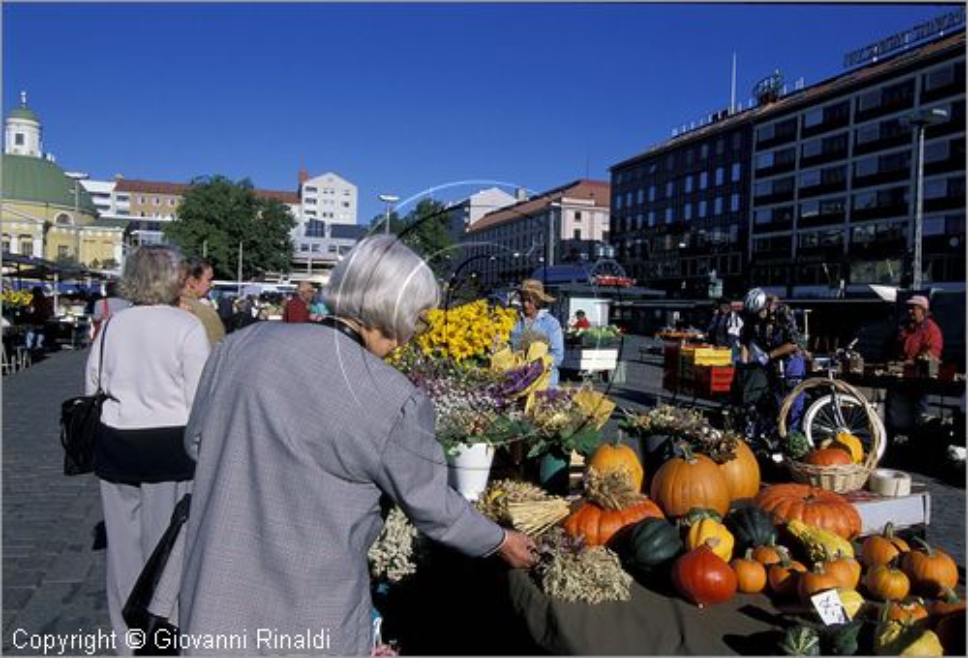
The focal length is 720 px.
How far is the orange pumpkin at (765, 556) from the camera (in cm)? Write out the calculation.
Opposite edges: (752, 553), (782, 553)
True span ≈ 11.5 cm
Span in pixels = 782 − 752 = 30 px
Depth = focal length × true span ÷ span in pixels = 720 × 11.5 ÷ 30 = 276.0 cm
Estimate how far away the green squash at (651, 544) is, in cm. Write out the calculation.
Opposite edges: (620, 547), (683, 547)
True span ≈ 23.2 cm
Span in pixels = 683 − 620 = 63 px
Depth = focal length × true span ÷ span in pixels = 720 × 23.2 ÷ 63 = 265.1 cm
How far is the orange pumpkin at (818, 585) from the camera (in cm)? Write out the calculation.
Opposite edges: (797, 594), (837, 579)
True span ≈ 14.6 cm
Span in pixels = √((837 − 797)² + (594 − 579)²) = 43 px
Depth = focal length × true span ÷ span in pixels = 720 × 14.6 ÷ 43 = 244.5 cm
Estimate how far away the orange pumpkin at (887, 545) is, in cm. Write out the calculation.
Opposite edges: (863, 566), (905, 540)
True span ≈ 19.5 cm
Span in pixels = √((905 − 863)² + (566 − 540)²) = 49 px
Depth = focal length × true span ÷ span in pixels = 720 × 19.5 ÷ 49 = 286.5 cm
